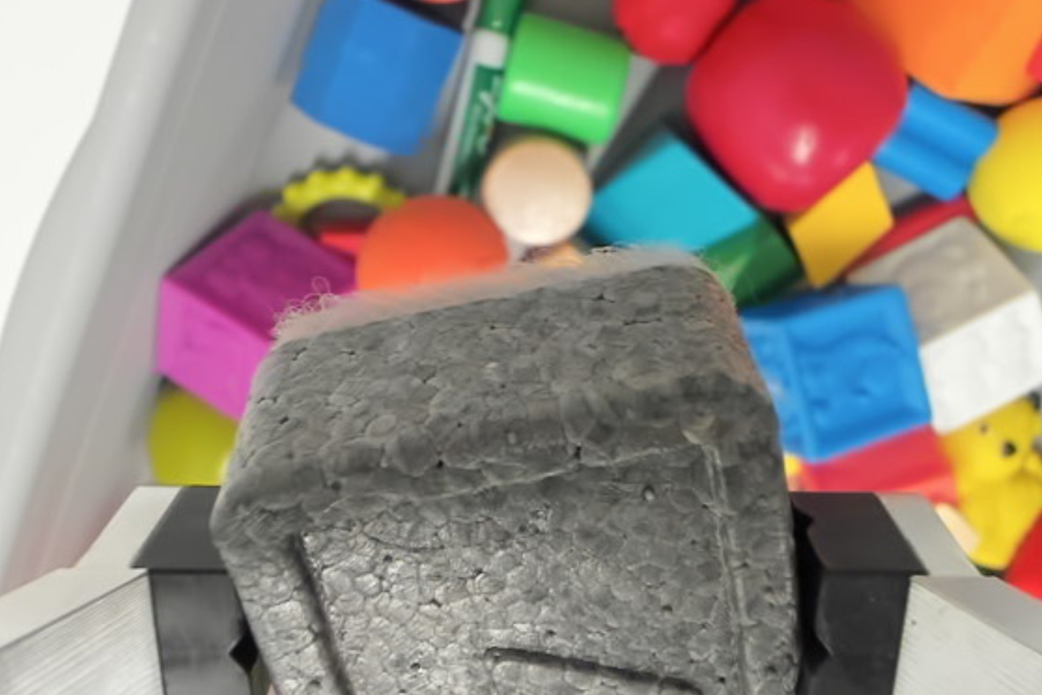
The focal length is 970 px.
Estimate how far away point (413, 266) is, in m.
0.343
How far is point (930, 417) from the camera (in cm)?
36.1
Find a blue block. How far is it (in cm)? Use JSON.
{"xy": [378, 62], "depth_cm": 33.7}
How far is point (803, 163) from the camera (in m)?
0.339
